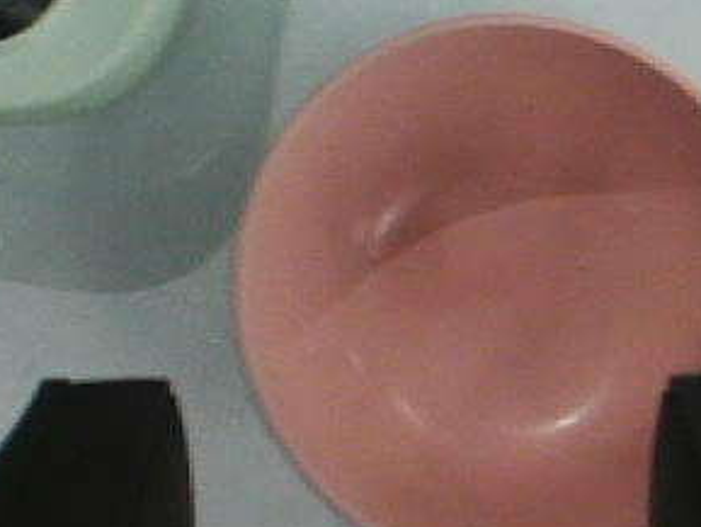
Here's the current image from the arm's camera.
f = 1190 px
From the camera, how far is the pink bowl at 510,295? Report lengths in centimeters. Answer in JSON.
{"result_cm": 33.5}
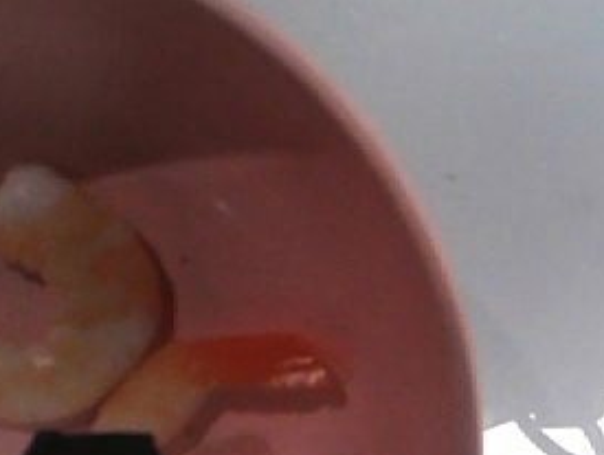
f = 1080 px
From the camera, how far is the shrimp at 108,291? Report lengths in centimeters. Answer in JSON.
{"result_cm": 18.6}
